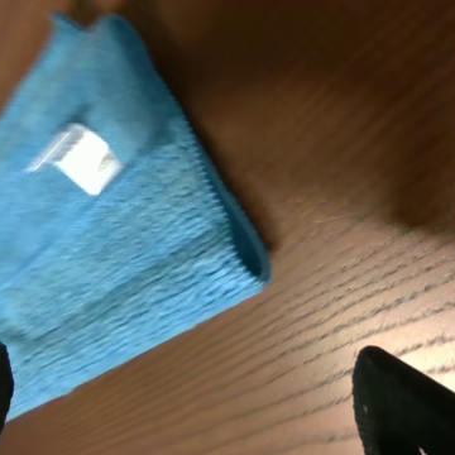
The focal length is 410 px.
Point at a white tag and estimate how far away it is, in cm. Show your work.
Pixel: (85, 158)
Opposite edges: (50, 141), (103, 189)
Span in the image = √((103 - 50)² + (189 - 141)²) = 72 px
True span ≈ 2.9 cm
Depth = focal length · true span / span in the image = 410 · 2.9 / 72 = 16.5 cm
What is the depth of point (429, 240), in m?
0.12
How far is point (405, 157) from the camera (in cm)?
11.7
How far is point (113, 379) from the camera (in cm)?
20.8
